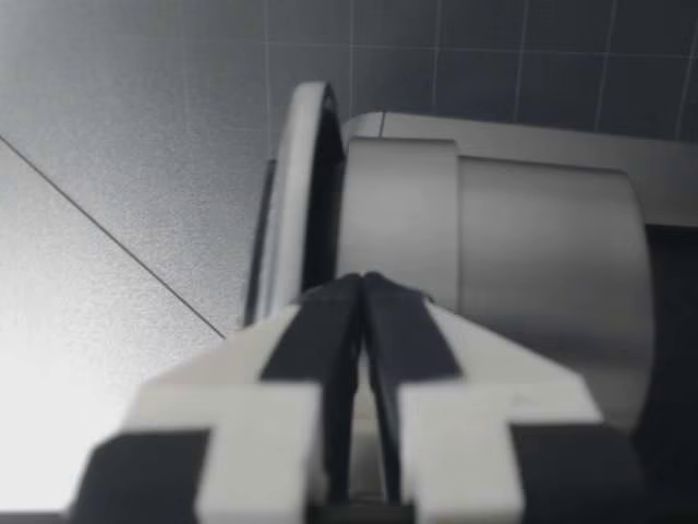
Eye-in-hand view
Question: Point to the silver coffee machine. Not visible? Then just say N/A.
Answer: (524, 251)

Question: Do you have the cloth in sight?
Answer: no

